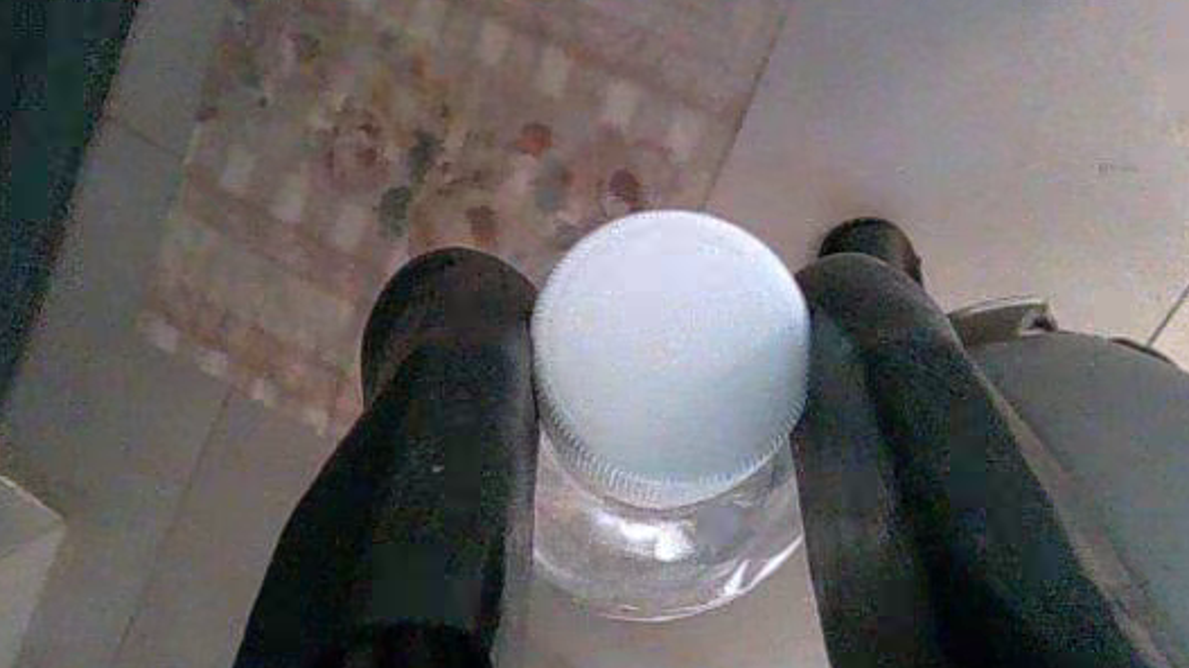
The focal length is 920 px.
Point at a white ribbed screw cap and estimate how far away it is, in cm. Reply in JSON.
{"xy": [671, 357], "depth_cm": 8.8}
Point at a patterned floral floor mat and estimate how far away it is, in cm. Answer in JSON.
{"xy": [520, 5], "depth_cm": 66.9}
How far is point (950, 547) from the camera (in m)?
0.06
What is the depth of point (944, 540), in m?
0.06
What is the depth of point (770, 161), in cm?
65.5
